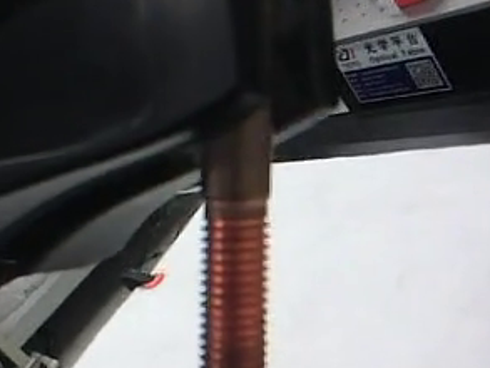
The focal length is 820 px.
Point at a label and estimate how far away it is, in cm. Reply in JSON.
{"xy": [385, 67], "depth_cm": 76.0}
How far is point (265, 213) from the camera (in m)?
0.108
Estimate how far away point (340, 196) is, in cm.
66.8
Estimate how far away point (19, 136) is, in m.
0.114
